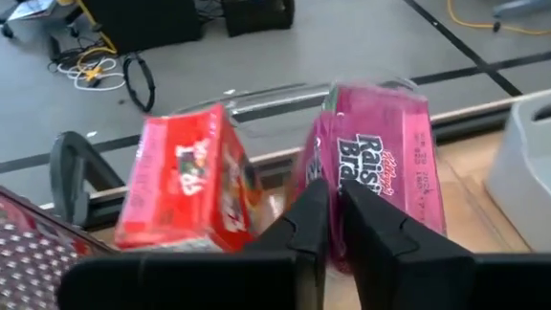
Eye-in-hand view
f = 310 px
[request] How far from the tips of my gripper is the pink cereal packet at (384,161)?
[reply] around 2.1 cm
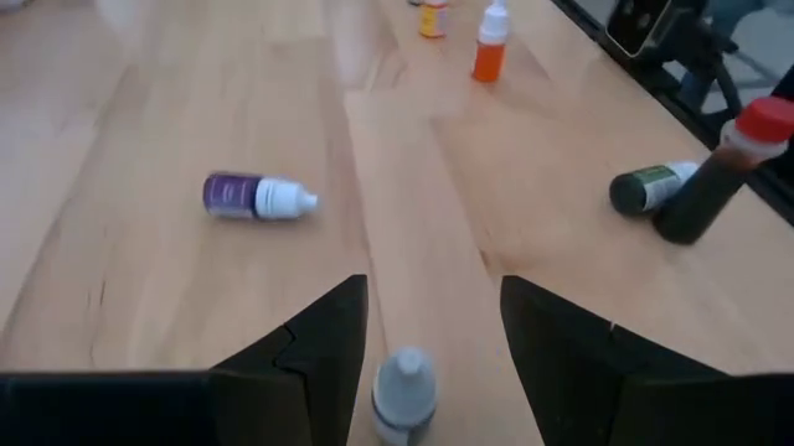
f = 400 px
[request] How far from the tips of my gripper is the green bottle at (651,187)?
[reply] around 13.1 cm
